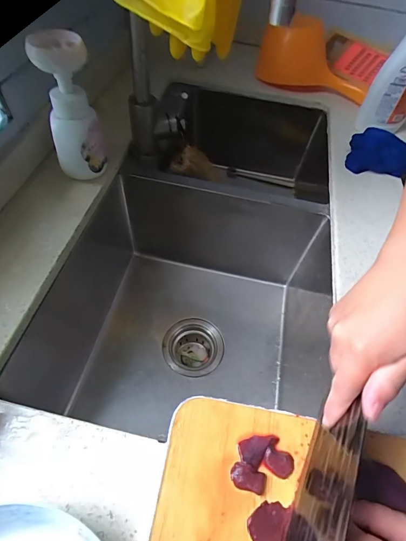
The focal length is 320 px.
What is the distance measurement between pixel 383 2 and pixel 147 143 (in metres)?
0.68

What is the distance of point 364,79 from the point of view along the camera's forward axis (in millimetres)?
747

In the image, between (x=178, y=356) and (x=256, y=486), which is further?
(x=178, y=356)

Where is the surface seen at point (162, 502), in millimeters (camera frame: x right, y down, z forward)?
(-33, 189, 263)

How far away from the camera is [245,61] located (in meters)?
0.79

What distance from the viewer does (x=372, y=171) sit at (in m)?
0.56

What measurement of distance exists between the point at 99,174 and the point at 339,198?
381mm

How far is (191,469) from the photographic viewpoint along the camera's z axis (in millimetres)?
279

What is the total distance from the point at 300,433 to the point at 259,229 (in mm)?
385

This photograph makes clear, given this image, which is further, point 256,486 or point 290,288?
point 290,288

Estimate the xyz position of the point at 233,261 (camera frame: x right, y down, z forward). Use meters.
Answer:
(0.063, -0.020, 0.671)

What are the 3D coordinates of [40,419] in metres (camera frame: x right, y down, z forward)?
(-0.152, 0.140, 0.304)

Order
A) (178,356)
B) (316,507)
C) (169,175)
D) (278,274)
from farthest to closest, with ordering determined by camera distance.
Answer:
(278,274) > (178,356) > (169,175) > (316,507)

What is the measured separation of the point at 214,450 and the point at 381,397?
0.493ft

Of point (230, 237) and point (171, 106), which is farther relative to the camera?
point (171, 106)

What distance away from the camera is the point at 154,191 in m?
0.55

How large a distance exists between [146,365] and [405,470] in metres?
0.38

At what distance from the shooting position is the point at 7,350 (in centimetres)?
34.1

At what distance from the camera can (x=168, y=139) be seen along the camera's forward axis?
1.844ft

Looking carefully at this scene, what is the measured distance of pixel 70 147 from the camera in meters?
0.44

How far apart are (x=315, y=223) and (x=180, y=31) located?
33.7 cm

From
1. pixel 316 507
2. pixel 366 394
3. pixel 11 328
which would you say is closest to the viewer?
pixel 366 394

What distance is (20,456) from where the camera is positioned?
11.29 inches
